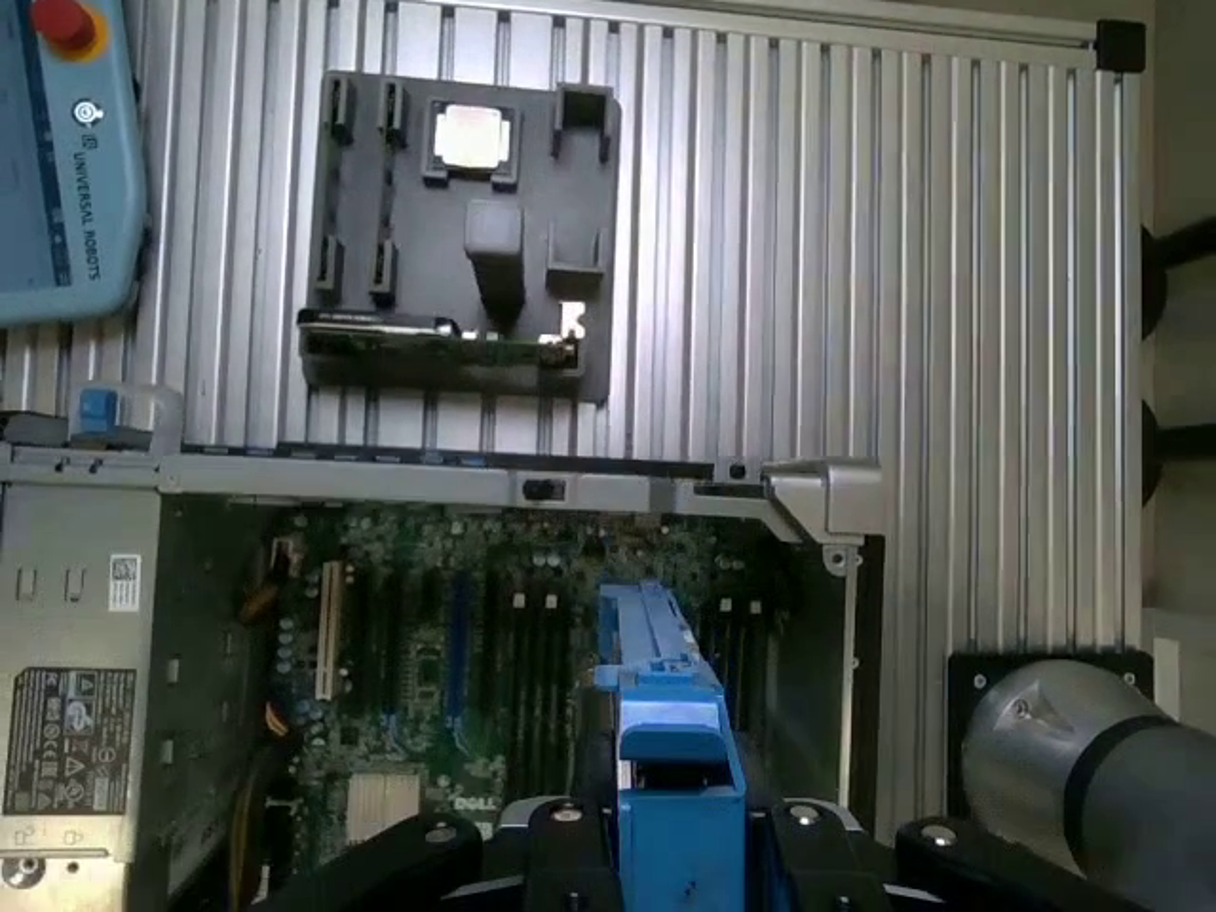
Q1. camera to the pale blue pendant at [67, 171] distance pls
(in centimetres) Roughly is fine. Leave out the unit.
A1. 46

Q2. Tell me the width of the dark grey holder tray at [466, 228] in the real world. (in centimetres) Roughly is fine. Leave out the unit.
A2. 20

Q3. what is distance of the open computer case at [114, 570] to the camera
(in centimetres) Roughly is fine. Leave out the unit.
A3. 33

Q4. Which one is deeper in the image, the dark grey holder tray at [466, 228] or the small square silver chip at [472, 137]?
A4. small square silver chip

